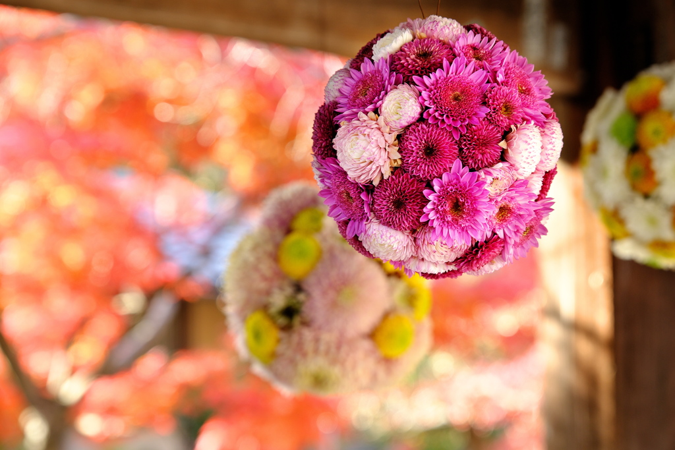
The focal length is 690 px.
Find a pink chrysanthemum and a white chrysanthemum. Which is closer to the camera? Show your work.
Pink chrysanthemum: pixel (458, 205), depth: about 48.4 cm
White chrysanthemum: pixel (325, 362), depth: about 67.8 cm
Compare the depths: 48.4 < 67.8
Closer to the camera: pink chrysanthemum
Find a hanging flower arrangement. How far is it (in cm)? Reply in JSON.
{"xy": [438, 149], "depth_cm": 48.6}
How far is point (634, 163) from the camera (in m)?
0.787
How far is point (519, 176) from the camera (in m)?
0.498
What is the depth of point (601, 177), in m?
0.822
